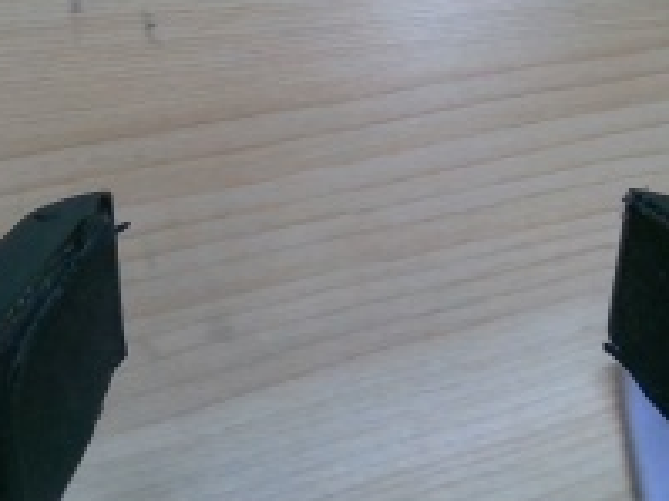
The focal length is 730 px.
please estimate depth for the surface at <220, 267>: 17.1 cm
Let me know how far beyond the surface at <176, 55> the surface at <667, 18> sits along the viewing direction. 4.4 cm
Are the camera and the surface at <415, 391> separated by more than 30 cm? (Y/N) N
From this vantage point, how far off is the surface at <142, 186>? 17.9 cm
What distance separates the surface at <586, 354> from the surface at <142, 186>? 11.3 cm
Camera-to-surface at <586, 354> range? 17.4 cm
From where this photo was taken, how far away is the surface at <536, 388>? 16.7 cm
